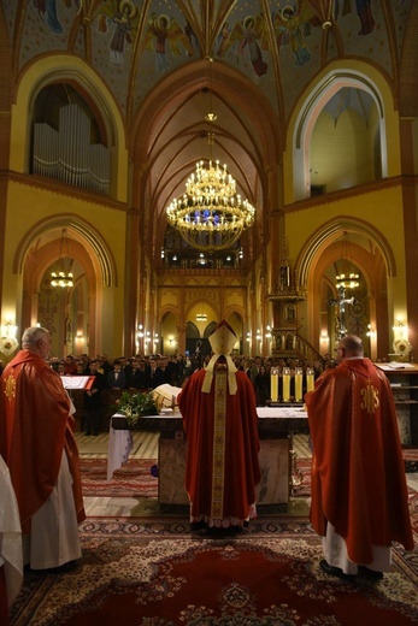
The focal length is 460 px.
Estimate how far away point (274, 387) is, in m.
5.180
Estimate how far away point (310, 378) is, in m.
5.066
